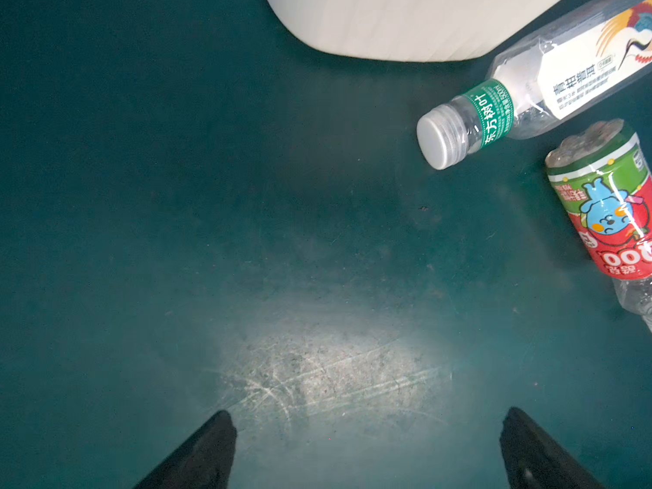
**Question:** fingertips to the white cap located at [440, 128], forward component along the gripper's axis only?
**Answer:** 15 centimetres

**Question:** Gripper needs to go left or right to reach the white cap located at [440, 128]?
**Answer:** Right

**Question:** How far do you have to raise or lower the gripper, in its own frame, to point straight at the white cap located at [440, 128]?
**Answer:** 6 centimetres up

